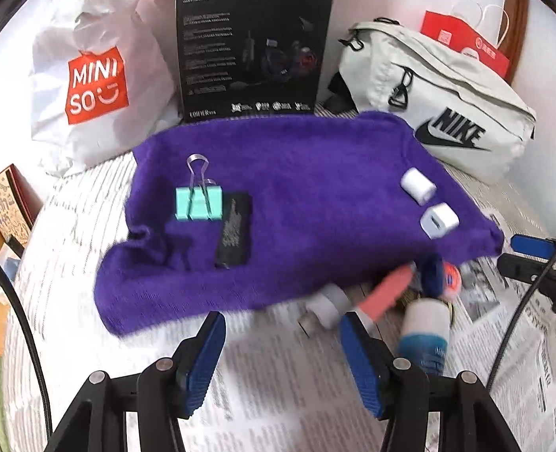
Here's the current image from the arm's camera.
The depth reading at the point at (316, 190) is 23.8 cm.
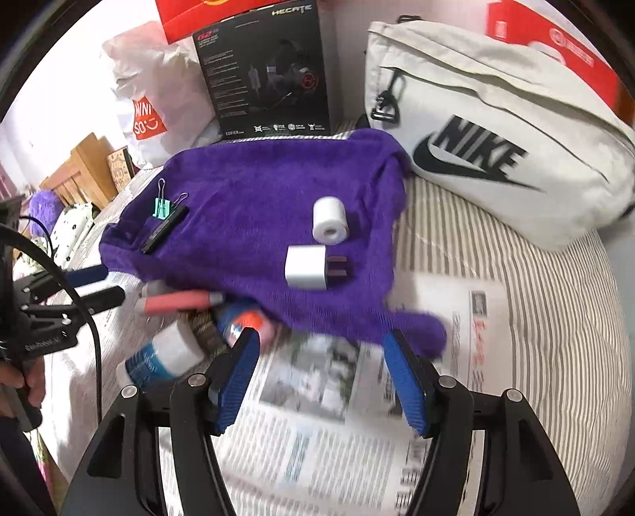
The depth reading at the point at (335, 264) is 18.3 cm.
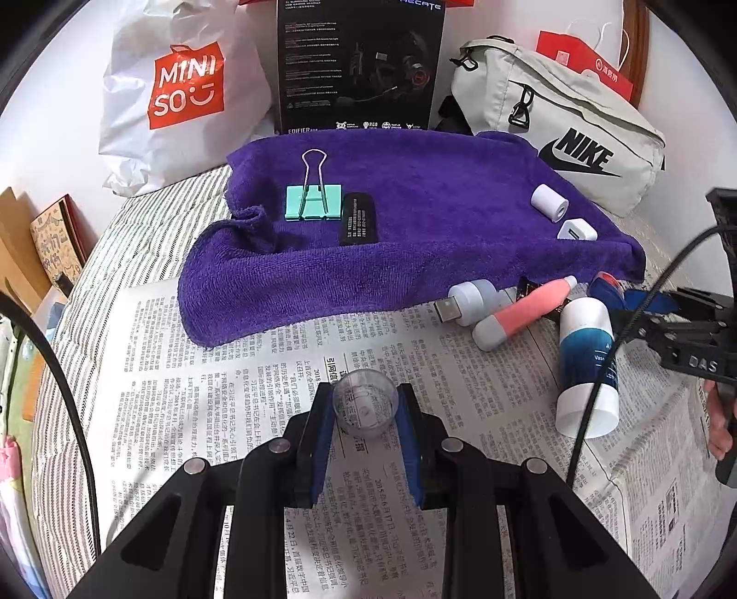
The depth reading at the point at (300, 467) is 6.8 cm.
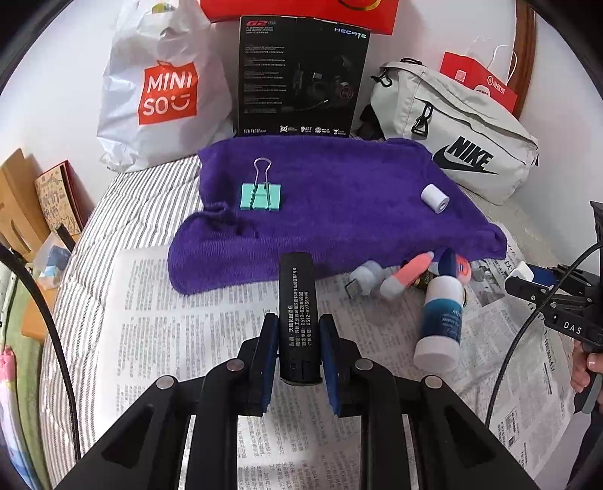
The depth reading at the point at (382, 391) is 6.0 cm.
